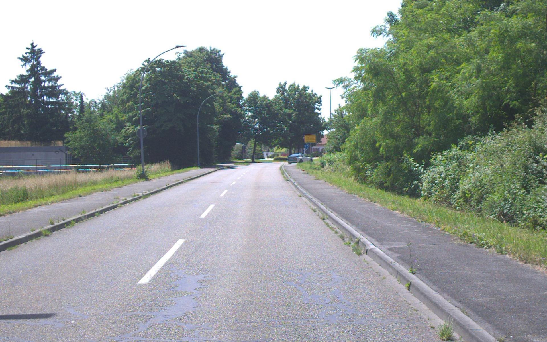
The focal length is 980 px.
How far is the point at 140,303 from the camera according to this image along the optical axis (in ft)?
32.5

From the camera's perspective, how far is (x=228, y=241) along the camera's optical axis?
1707 cm

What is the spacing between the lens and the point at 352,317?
9160 mm

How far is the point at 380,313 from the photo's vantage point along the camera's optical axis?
935cm

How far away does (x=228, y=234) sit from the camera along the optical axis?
18.4 m

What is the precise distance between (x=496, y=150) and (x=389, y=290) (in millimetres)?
18676

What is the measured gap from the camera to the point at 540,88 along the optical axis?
1284 inches

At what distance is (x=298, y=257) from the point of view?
14274 millimetres

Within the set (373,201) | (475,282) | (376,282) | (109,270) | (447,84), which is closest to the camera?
(475,282)

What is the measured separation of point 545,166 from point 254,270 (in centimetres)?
1158

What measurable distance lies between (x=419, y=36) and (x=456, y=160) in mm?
7597

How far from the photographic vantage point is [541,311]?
28.5 feet

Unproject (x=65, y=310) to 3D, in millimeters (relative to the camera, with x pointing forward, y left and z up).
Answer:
(9586, 2022, -1394)

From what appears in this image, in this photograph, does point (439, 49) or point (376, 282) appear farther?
point (439, 49)

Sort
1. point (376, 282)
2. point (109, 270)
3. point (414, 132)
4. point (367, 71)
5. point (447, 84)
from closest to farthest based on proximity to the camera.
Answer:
point (376, 282) < point (109, 270) < point (447, 84) < point (414, 132) < point (367, 71)

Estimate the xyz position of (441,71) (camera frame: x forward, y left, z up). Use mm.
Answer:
(34920, -6059, 3403)

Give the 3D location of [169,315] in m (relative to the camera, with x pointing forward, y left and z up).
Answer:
(9.20, 0.96, -1.38)

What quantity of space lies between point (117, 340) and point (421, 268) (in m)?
4.86

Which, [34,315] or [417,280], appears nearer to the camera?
[34,315]

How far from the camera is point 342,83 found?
45241mm

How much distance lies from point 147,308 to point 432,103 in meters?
27.6

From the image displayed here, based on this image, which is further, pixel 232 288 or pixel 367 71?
pixel 367 71

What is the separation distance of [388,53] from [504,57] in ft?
17.6
